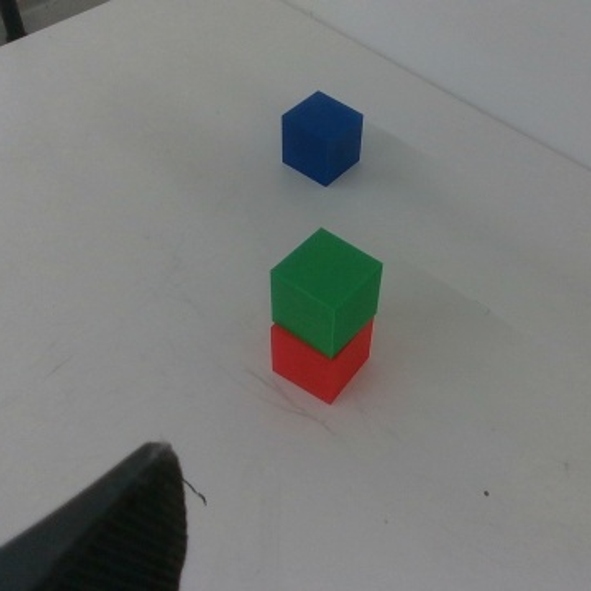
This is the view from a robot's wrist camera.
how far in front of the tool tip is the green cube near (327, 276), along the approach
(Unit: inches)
Approx. 12.7 inches
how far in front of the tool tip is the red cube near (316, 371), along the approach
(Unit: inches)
Approx. 13.8 inches
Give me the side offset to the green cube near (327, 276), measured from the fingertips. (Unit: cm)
Left by 3.5 centimeters
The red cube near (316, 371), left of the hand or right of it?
Left
